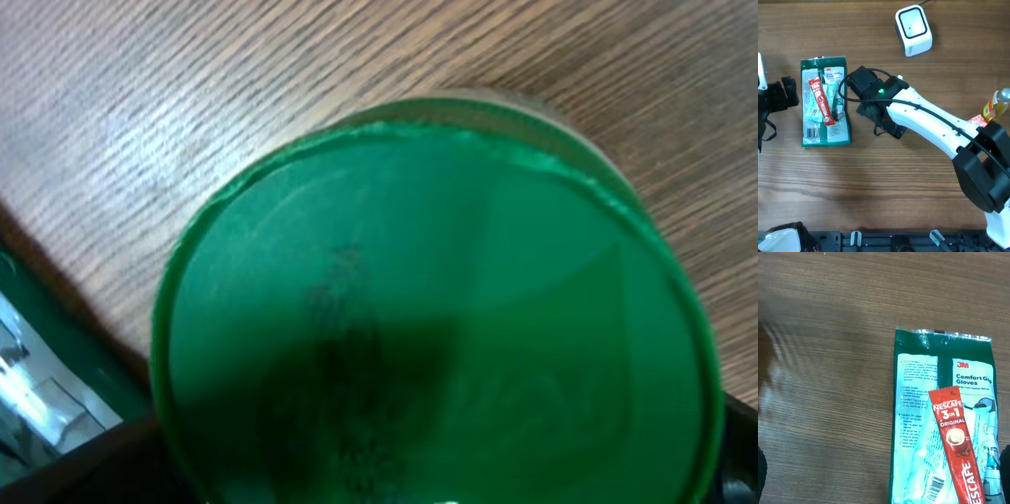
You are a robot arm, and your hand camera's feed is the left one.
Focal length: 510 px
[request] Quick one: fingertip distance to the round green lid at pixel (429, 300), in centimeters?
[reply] 3.9 cm
